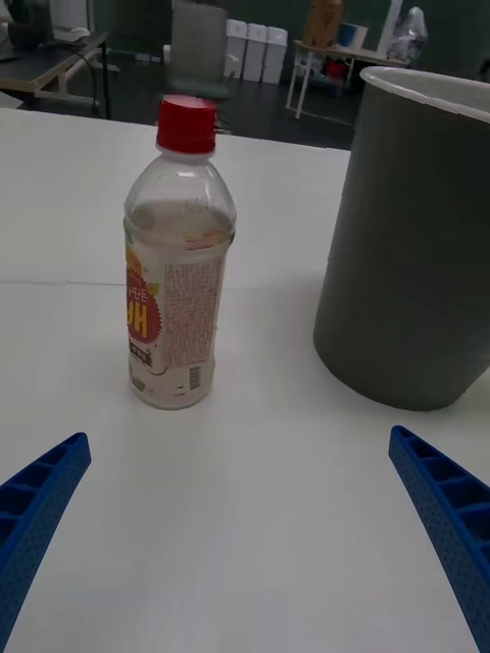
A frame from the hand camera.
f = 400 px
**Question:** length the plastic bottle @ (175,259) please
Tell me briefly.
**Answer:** 21.2 cm end to end.

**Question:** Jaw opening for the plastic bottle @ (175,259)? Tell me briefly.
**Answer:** It's about 6.1 cm across.

